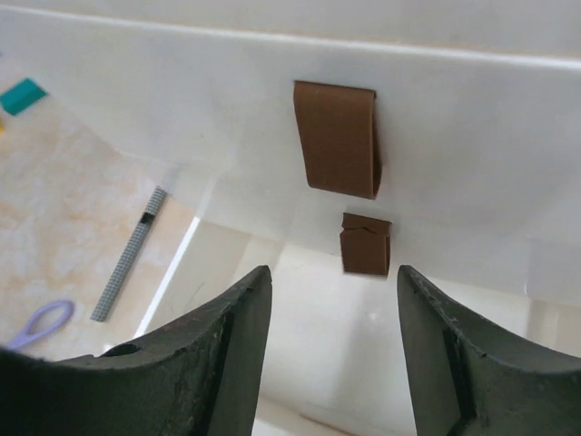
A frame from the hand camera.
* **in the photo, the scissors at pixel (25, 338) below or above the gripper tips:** below
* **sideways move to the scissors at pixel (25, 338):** left 10 in
